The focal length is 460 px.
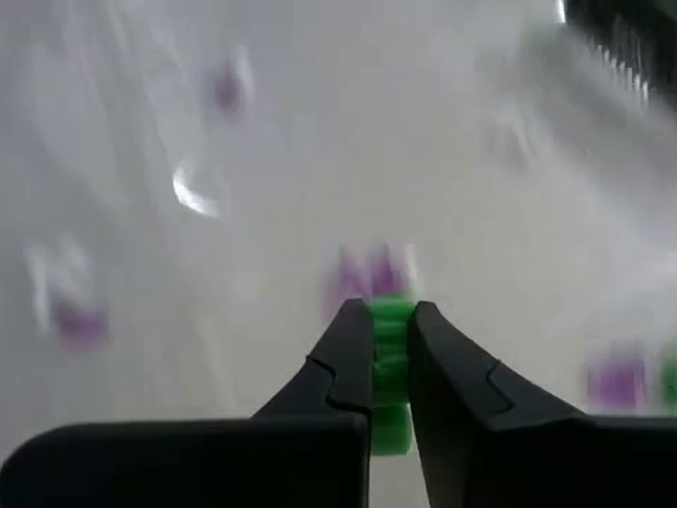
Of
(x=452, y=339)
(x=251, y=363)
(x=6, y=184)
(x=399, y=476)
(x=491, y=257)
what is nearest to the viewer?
(x=452, y=339)

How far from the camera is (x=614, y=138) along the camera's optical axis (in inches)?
10.38

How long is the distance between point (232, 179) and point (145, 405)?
0.395 ft

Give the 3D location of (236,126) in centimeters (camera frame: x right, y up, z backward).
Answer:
(-5.9, 7.5, -27.0)

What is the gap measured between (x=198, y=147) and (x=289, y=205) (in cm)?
6.6

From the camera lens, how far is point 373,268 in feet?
0.745

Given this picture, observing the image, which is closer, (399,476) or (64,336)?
(399,476)

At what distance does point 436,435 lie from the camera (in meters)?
0.078

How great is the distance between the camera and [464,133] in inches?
10.46

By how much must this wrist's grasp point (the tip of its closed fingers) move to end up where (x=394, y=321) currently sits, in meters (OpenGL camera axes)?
(-0.003, 0.003, 0.010)

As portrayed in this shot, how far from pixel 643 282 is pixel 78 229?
0.948ft

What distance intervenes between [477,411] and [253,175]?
0.213m

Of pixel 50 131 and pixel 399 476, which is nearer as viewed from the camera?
pixel 399 476

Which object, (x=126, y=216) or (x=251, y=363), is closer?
(x=251, y=363)

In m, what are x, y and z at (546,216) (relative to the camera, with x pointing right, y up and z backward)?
(0.112, 0.020, -0.240)

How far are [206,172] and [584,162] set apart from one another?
0.214 meters

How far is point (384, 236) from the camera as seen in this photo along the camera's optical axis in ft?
0.774

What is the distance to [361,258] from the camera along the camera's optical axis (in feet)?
0.754

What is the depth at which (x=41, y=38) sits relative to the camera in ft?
1.000

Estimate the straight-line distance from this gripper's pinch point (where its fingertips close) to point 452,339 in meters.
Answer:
0.025

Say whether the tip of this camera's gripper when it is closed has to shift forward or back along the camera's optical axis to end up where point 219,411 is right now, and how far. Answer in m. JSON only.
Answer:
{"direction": "forward", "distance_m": 0.091}

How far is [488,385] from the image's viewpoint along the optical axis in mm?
67

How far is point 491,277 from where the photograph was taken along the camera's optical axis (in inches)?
8.86

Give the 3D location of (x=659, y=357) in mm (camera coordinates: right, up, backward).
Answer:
(150, -48, -206)

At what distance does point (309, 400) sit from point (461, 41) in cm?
30.1

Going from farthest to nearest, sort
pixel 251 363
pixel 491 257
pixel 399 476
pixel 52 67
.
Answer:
pixel 52 67 → pixel 491 257 → pixel 251 363 → pixel 399 476

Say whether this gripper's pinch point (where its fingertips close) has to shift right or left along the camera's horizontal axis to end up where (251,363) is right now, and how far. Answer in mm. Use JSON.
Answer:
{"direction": "left", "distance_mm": 54}
